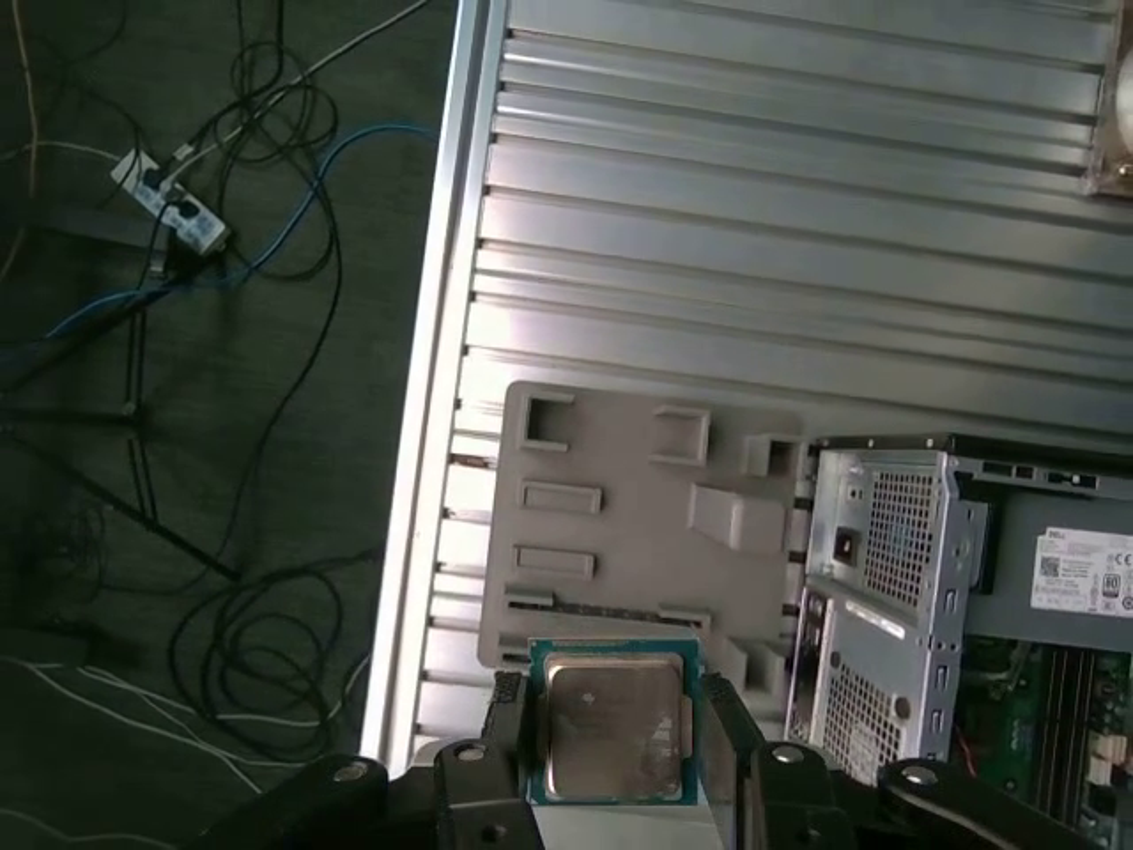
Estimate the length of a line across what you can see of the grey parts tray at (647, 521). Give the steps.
Actual size ≈ 22.9 cm
Edges: (492, 531), (800, 566)
Size in pixels = √((800 - 492)² + (566 - 531)²) = 310 px
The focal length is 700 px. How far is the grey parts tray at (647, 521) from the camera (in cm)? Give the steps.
Depth = focal length · actual size / size in pixels = 700 · 22.9 / 310 = 51.7 cm
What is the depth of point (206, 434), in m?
1.339
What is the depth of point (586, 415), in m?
0.509
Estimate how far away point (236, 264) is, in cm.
134.8
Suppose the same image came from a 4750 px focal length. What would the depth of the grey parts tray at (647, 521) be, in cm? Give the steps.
Depth = focal length · actual size / size in pixels = 4750 · 22.9 / 310 = 350.9 cm
